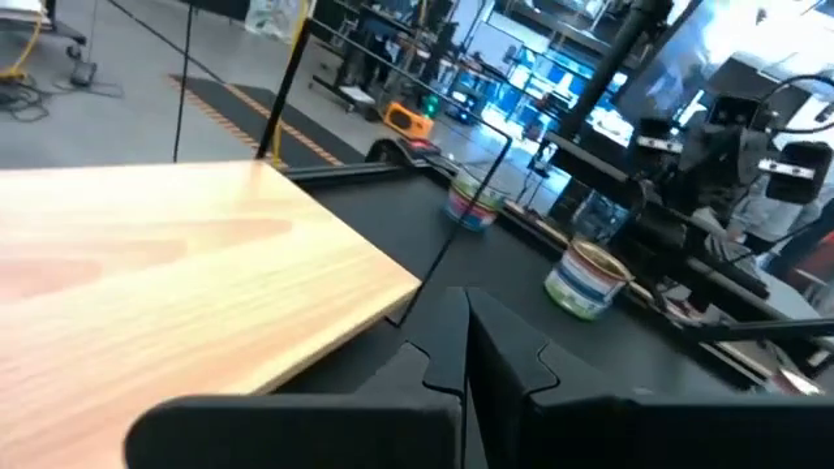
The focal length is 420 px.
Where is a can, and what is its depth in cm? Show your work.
Location: (589, 275)
Edge pixels: (560, 261), (611, 299)
Apparent span = √((611 - 560)² + (299 - 261)²) = 64 px
Physical span ≈ 8.0 cm
Depth = focal length · physical span / apparent span = 420 · 8.0 / 64 = 52.5 cm
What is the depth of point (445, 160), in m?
0.833
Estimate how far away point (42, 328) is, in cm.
16.8
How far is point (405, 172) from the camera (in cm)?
70.5
